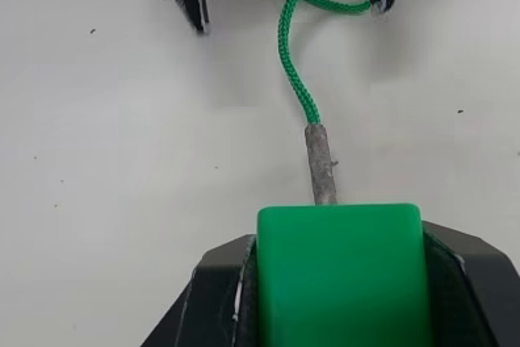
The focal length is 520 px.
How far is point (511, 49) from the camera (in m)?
0.13
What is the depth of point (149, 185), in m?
0.12
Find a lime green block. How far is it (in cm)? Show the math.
Pixel: (343, 310)
Opposite edges: (259, 294), (426, 288)
Apparent size = sqrt((426 - 259)^2 + (294 - 288)^2) = 167 px
Actual size: about 2.6 cm
Depth = focal length * actual size / apparent size = 520 * 2.6 / 167 = 8.1 cm
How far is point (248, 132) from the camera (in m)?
0.12
